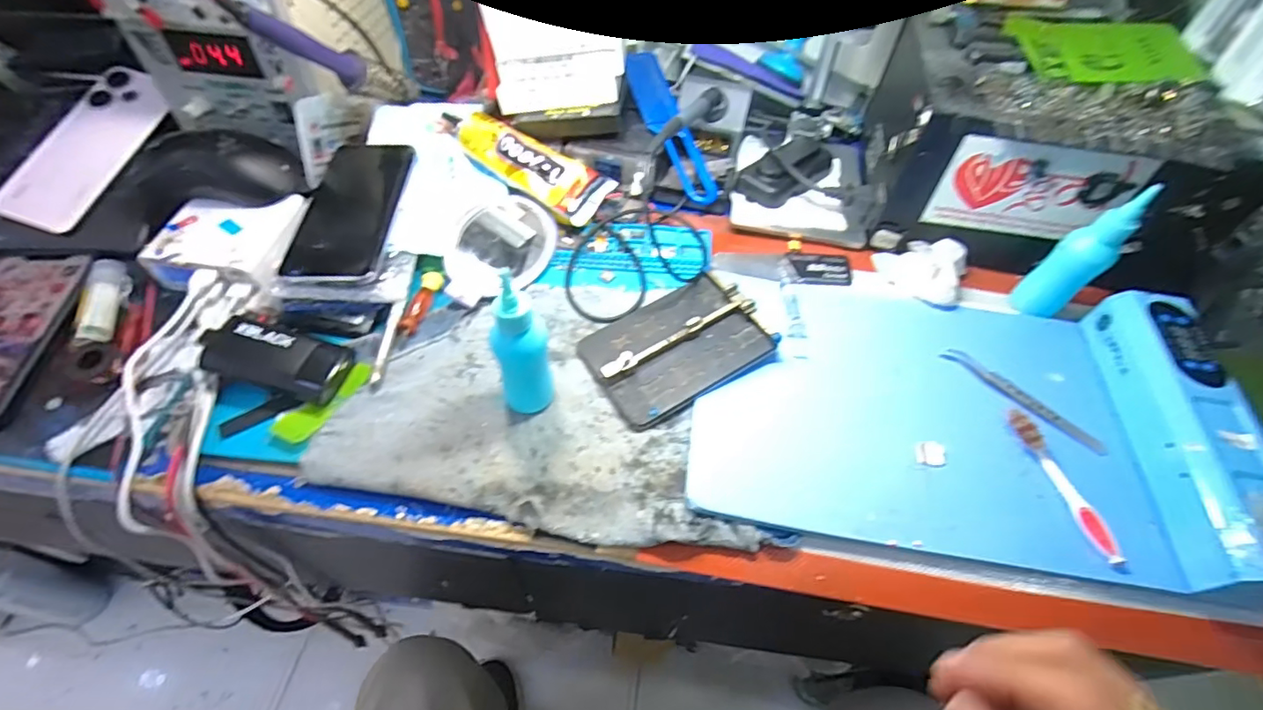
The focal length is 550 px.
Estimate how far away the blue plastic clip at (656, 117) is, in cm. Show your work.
Opposite edges: (632, 52), (705, 206)
Actual size: about 16.1 cm
Size in the image = sqrt((705 - 632)^2 + (206 - 52)^2) = 170 px
Distance = focal length * actual size / size in the image = 550 * 16.1 / 170 = 52.1 cm
